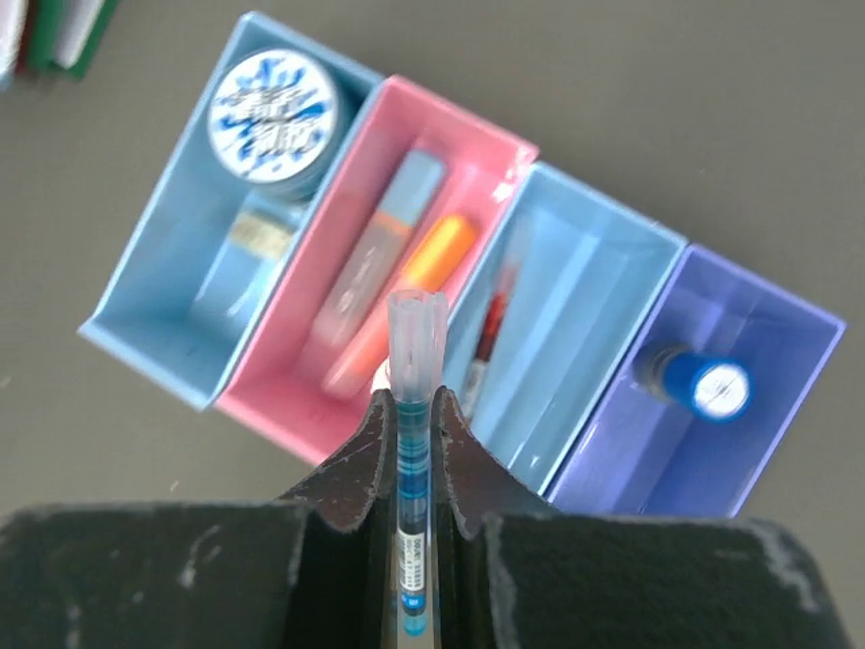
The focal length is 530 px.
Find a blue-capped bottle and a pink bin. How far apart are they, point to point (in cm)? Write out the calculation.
Blue-capped bottle: at (280, 115), depth ≈ 23.3 cm
Pink bin: at (275, 395), depth ≈ 26.8 cm
Difference across the image ≈ 12.8 cm
Depth difference = 26.8 - 23.3 = 3.5 cm
Total distance = sqrt(difference across the image^2 + depth difference^2) = sqrt(12.8^2 + 3.5^2) = 13.3 cm
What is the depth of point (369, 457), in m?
0.094
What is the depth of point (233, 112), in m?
0.236
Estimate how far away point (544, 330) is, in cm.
29.4
